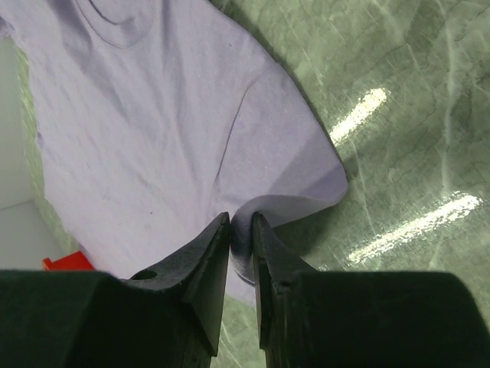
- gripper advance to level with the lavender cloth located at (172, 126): 14.5 centimetres
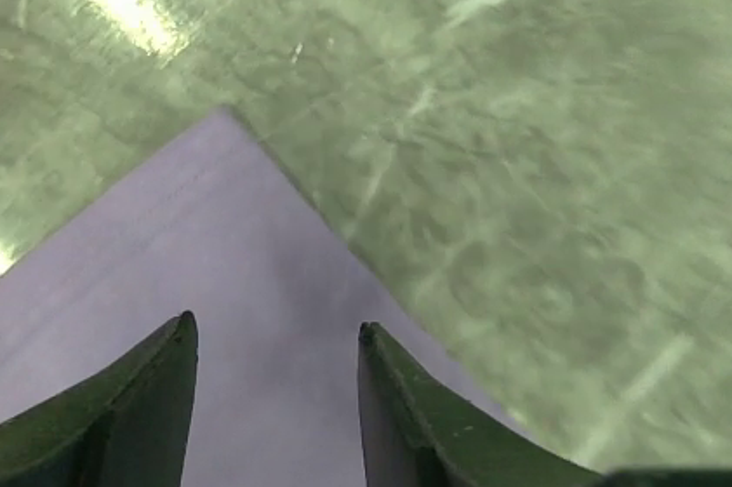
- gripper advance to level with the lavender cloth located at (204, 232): 5.4 centimetres
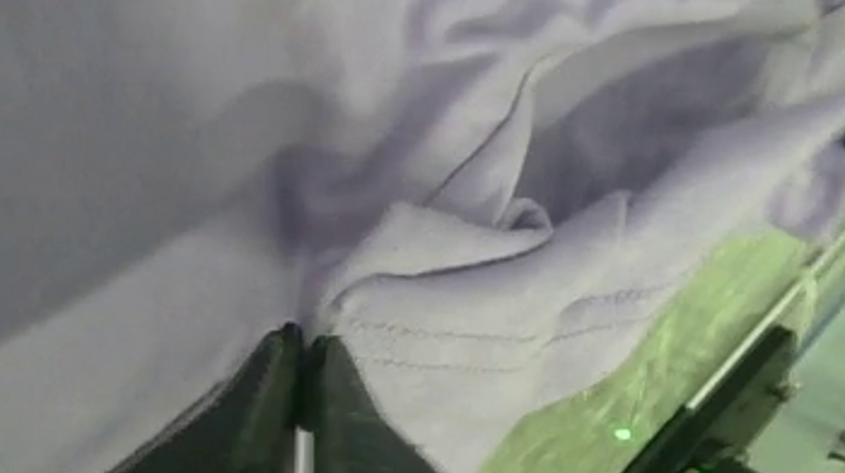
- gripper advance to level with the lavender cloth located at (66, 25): 2.9 centimetres
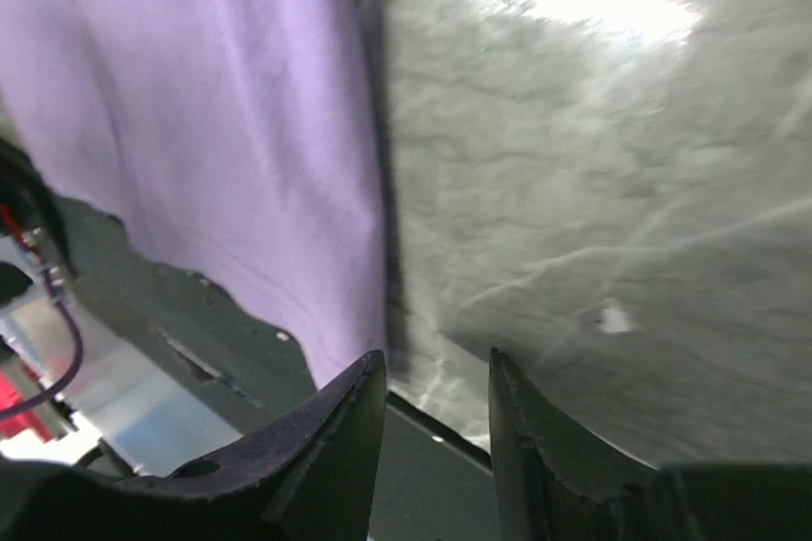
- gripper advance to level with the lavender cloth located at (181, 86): 7.1 centimetres
